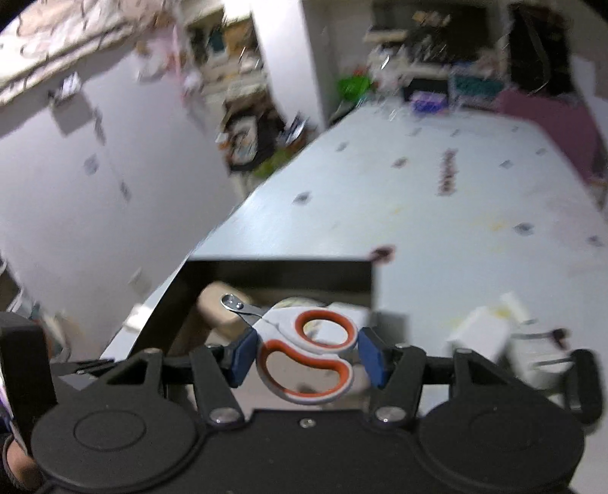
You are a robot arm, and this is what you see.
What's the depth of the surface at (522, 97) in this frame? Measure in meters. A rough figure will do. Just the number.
1.08

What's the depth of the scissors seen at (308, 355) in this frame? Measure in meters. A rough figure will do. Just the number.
0.12

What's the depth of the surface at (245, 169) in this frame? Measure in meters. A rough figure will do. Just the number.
1.47

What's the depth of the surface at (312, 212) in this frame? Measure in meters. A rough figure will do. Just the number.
0.44

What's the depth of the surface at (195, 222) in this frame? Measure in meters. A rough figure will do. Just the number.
1.28

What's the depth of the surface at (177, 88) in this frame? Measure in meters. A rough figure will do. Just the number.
0.97

